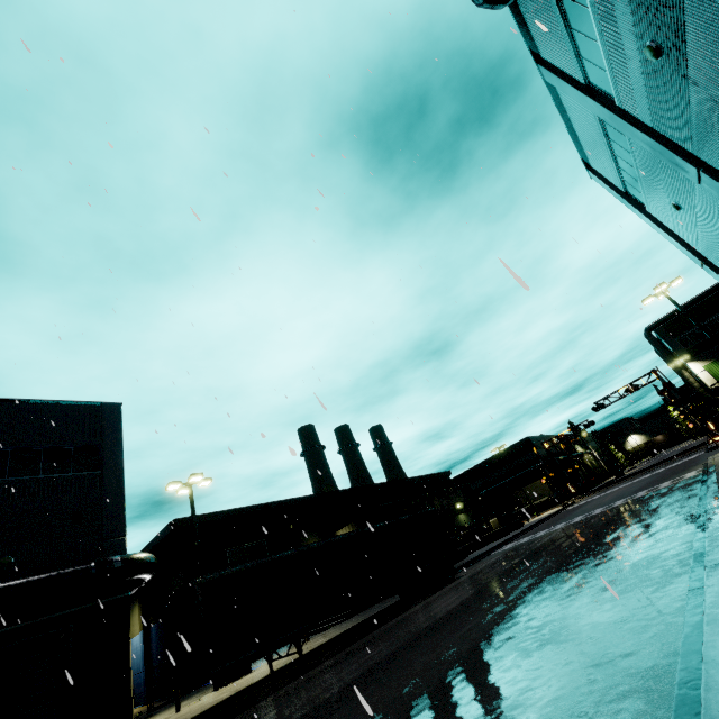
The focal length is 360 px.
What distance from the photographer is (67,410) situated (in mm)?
19234

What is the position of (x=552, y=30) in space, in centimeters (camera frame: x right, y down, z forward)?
(605, -1031, 1128)

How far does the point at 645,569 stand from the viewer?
7.60 m

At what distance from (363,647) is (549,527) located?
20858mm

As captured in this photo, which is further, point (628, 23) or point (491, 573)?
point (491, 573)

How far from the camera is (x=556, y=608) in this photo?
300 inches

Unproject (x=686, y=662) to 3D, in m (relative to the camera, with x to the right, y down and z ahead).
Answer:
(3.40, 3.15, 3.73)

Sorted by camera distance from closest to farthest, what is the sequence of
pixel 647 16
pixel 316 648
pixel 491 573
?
pixel 647 16, pixel 316 648, pixel 491 573

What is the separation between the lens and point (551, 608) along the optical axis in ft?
25.6

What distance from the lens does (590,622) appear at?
607 centimetres

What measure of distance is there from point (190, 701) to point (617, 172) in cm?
3312

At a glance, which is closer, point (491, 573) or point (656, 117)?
point (656, 117)

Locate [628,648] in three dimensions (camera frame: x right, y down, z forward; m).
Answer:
(3.51, 3.77, 4.69)

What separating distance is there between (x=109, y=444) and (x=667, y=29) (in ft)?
84.3

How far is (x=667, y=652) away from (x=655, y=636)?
0.57 m

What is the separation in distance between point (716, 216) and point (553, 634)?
13.8 m

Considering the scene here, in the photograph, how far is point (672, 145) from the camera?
10414mm

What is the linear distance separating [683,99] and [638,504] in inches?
691

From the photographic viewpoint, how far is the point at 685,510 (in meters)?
11.6

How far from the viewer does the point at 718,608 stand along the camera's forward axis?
4.00 meters

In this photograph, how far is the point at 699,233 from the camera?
1410 cm

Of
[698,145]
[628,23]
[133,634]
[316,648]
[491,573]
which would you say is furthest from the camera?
[133,634]

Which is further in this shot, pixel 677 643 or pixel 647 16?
pixel 647 16
